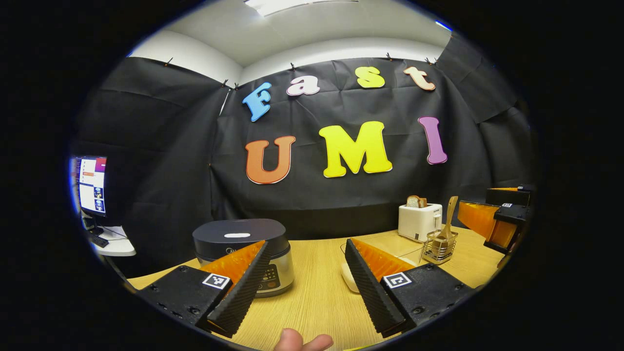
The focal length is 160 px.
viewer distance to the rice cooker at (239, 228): 11.1 inches.
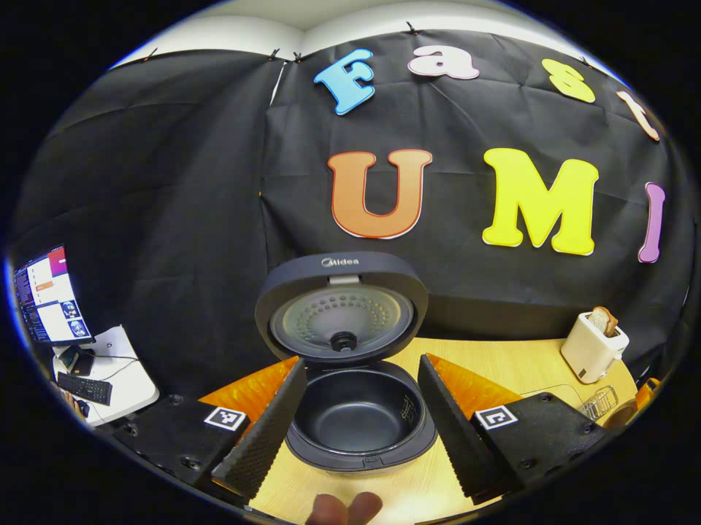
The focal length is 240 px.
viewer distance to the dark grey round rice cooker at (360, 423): 11.9 inches.
